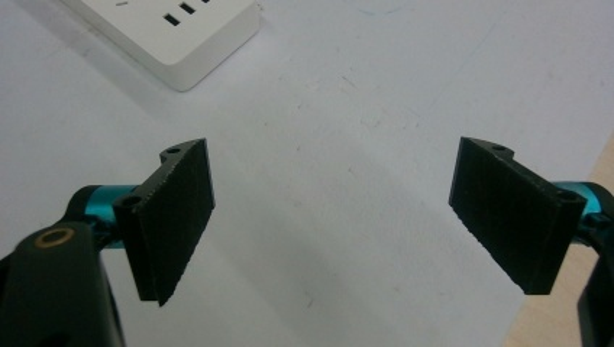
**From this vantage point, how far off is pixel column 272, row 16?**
Roughly 25.3 centimeters.

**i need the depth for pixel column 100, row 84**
Roughly 22.1 centimeters.

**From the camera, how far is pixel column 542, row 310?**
Depth: 18.8 centimeters.

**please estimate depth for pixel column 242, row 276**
It's 18.5 centimeters away.

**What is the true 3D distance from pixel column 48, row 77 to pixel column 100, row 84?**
Approximately 3.6 centimeters.

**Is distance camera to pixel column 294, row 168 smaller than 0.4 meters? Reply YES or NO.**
YES

